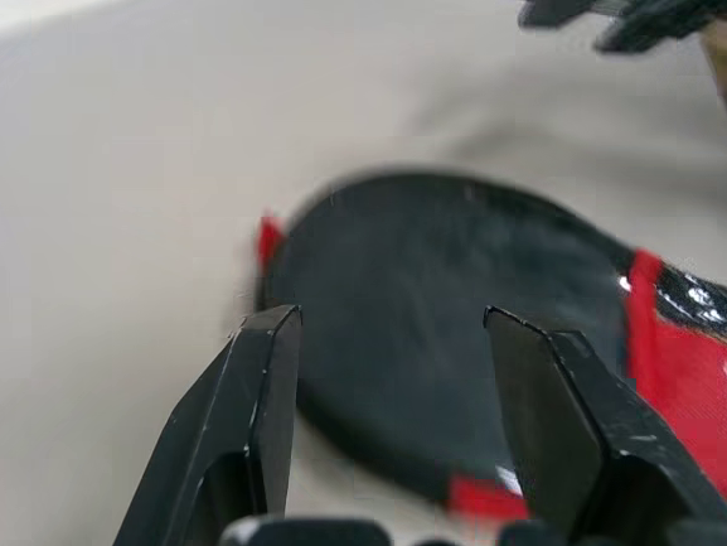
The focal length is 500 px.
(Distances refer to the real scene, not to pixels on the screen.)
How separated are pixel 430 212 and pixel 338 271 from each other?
6.5cm

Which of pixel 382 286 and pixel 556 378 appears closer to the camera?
pixel 556 378

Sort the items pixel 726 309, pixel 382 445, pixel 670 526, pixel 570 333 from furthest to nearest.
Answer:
pixel 726 309 > pixel 382 445 > pixel 570 333 > pixel 670 526

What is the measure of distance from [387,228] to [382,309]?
0.05 m

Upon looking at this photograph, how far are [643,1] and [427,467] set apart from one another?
20.1 cm

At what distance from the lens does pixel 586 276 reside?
0.764ft

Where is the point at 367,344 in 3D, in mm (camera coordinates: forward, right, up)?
(193, 1, -28)

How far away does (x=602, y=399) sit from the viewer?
2.67 inches

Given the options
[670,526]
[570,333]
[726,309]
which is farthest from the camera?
[726,309]

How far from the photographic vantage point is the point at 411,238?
0.24 meters

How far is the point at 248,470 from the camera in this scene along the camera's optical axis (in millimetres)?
61

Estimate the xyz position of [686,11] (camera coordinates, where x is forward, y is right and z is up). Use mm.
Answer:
(201, 129, 105)

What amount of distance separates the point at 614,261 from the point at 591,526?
0.20m

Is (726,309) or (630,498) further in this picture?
(726,309)

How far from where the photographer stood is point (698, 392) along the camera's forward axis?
7.23 inches

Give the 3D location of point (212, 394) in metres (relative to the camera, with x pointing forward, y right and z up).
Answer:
(0.067, -0.021, -0.017)

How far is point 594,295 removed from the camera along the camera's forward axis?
22.7 centimetres

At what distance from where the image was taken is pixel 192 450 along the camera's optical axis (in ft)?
0.20

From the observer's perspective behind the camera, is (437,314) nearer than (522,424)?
No

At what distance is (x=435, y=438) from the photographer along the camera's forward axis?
0.16m

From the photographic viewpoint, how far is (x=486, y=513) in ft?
0.47

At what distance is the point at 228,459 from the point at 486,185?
0.23 metres

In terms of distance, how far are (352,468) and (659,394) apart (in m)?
0.12
